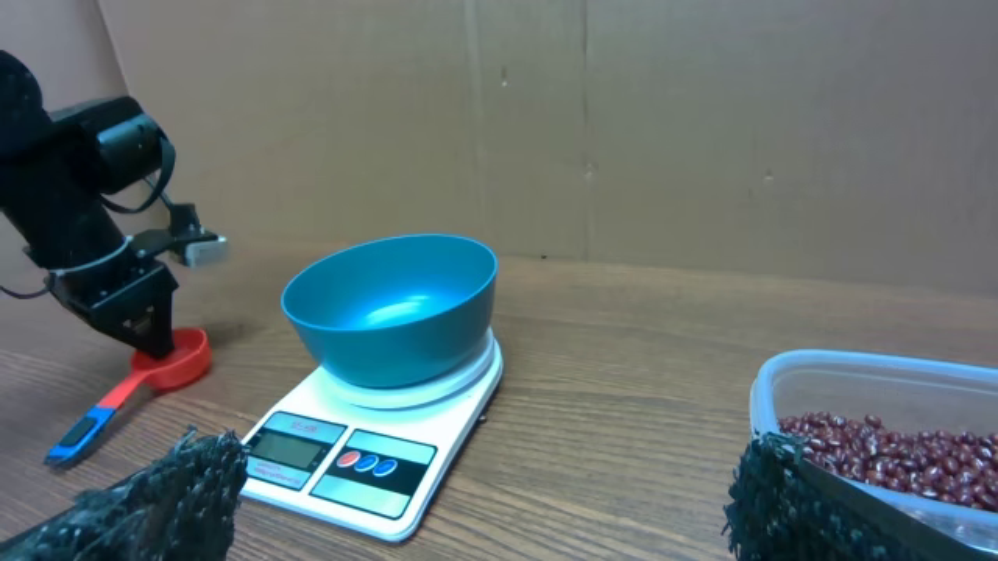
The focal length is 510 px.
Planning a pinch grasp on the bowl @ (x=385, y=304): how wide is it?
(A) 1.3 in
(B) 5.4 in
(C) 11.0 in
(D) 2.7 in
(B)
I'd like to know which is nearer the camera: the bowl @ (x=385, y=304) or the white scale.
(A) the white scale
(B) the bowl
(A)
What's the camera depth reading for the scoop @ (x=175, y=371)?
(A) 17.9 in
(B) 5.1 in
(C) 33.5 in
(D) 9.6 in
(A)
